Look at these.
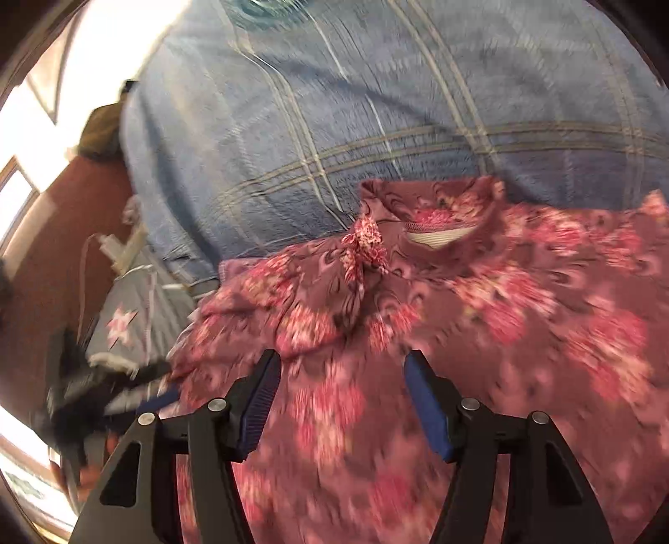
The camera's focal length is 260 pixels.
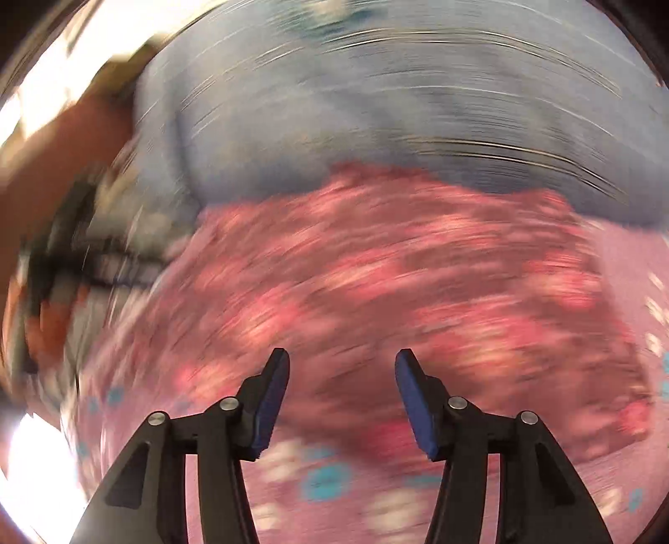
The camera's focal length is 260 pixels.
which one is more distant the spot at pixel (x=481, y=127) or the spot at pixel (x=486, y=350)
The spot at pixel (x=481, y=127)
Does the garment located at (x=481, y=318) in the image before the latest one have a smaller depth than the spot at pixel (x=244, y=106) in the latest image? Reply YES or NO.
YES
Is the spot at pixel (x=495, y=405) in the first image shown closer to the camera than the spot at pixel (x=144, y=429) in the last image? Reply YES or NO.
NO
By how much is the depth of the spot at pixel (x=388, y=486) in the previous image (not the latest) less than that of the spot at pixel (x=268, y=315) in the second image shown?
4.1 inches
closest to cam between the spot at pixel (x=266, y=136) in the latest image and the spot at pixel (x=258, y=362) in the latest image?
The spot at pixel (x=258, y=362) in the latest image
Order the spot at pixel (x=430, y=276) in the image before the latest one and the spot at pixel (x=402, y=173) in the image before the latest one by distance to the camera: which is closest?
The spot at pixel (x=430, y=276) in the image before the latest one
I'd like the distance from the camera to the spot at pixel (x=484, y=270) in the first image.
5.9 inches
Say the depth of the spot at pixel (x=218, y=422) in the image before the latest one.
2.6 inches
